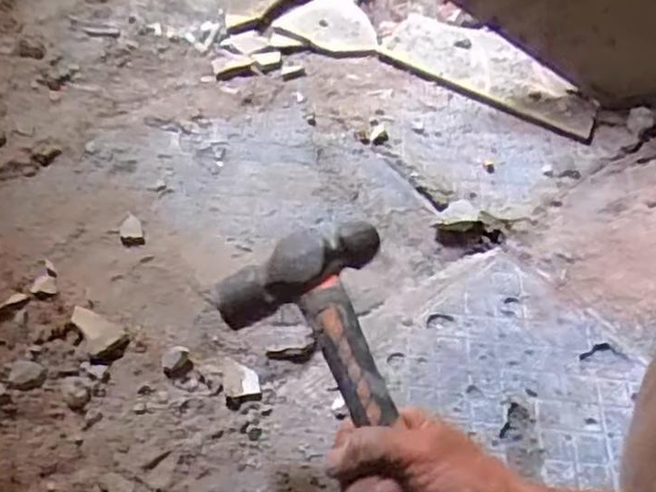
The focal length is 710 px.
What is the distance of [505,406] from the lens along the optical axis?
0.613 metres

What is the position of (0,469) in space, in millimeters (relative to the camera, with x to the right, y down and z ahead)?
(-261, 178, 527)

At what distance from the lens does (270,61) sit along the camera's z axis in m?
0.856

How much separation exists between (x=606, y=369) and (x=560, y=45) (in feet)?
1.174

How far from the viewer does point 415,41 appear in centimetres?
88.2

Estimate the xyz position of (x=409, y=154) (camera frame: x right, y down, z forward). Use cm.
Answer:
(8.2, -9.5, 78.6)

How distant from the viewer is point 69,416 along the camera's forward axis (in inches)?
22.02

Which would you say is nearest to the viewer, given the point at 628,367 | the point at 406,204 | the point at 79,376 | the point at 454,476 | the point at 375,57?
the point at 454,476

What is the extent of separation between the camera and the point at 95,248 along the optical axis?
67.0 centimetres

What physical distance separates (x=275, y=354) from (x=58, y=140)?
0.352 meters

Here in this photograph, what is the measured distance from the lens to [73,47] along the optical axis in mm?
869

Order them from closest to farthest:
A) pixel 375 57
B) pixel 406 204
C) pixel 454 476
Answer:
pixel 454 476 → pixel 406 204 → pixel 375 57

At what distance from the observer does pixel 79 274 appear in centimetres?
64.8

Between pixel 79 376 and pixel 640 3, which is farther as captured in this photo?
pixel 640 3

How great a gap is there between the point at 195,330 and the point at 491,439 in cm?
26.6

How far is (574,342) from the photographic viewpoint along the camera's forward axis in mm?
658

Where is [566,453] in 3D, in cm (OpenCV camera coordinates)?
(18.7, 16.8, 59.4)

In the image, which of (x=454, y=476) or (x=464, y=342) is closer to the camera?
(x=454, y=476)

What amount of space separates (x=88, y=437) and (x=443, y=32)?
0.628 metres

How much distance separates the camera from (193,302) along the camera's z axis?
0.646 metres

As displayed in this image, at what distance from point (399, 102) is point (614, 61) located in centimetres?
22.7

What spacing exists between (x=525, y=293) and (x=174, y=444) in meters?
0.349

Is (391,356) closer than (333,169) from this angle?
Yes
